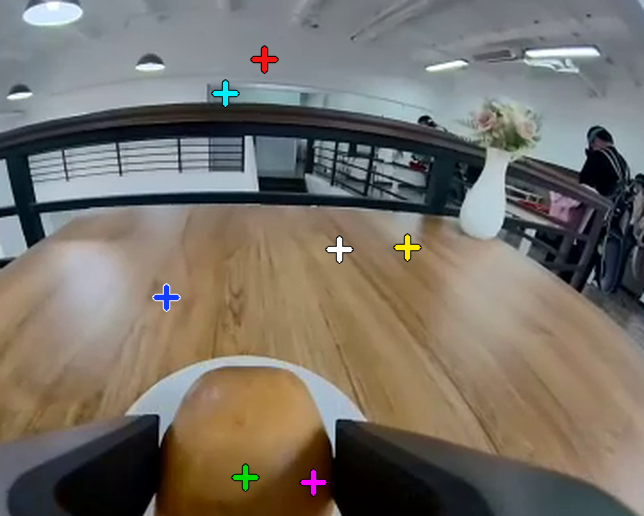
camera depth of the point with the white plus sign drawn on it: 44 cm
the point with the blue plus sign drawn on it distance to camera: 25 cm
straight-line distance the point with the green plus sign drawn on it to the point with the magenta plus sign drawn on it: 2 cm
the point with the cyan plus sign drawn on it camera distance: 529 cm
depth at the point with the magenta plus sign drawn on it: 6 cm
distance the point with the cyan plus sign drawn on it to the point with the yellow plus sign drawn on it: 638 cm
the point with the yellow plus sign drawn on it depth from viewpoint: 50 cm
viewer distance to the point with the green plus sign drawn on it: 5 cm
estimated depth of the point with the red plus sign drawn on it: 484 cm
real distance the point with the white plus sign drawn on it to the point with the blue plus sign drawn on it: 28 cm
